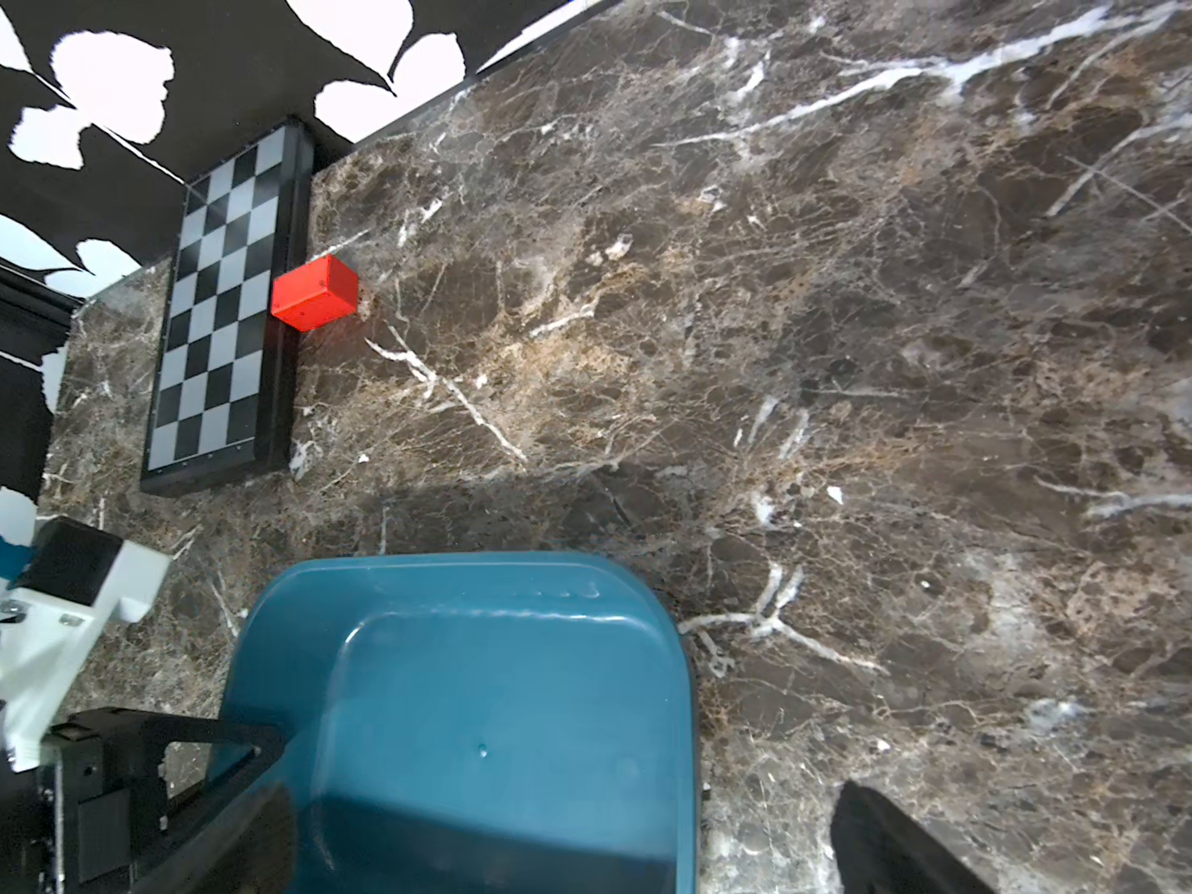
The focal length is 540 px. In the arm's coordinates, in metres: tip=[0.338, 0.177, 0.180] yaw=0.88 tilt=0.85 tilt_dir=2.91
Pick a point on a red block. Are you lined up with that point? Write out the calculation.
Red block: pixel (312, 293)
Going straight down, the gripper lands at: (735, 720)
Error right in the image ≈ -0.265 m
Error up in the image ≈ 0.258 m
Image right, in the arm's axes = (cos(yaw), sin(yaw)) = (cos(0.88), sin(0.88)) = (0.637, 0.771)
Image up, in the arm's axes = (-sin(yaw), cos(yaw)) = (-0.771, 0.637)
Move = error right × image right + error up × image up = -0.265 × (0.637, 0.771) + 0.258 × (-0.771, 0.637) = (-0.368, -0.040) m
Goal = tip + move = (0.338, 0.177) + (-0.368, -0.040) = (-0.030, 0.137) m
Length of the move = √((-0.368)² + (-0.040)²) = 0.370 m
Lined up (within 0.02 m)? 0.370 ≥ 0.02, so no
